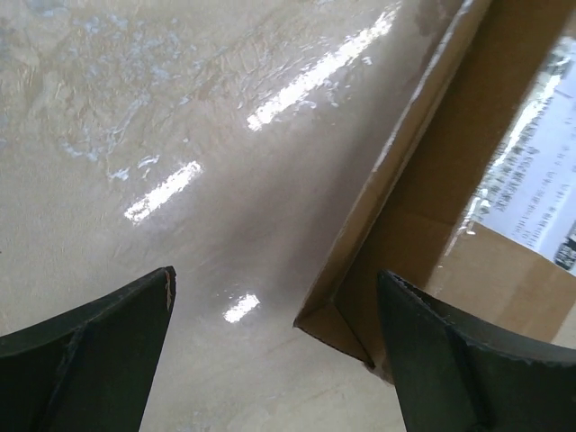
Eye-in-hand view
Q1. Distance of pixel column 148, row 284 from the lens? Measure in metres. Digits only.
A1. 0.120

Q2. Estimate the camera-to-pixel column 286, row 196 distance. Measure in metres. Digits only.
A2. 0.206

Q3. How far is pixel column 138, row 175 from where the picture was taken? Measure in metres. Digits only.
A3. 0.196

